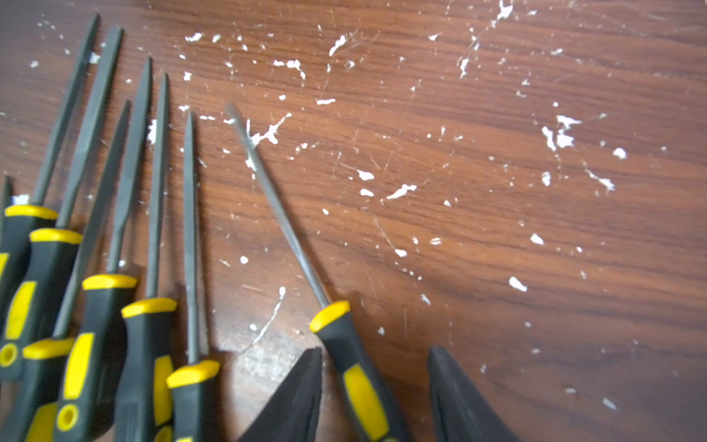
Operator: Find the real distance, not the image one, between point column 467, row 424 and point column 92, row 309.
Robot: About 15 centimeters.
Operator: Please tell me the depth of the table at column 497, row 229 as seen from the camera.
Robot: Maybe 11 centimeters.
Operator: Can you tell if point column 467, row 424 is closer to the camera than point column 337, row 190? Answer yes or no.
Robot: Yes
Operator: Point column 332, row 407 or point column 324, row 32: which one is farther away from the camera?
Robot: I'd go with point column 324, row 32.
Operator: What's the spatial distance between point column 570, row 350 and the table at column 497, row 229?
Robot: Around 5 centimeters.
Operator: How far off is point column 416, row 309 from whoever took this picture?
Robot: About 11 centimeters from the camera.
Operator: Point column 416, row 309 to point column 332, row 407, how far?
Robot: Around 5 centimeters, point to point.
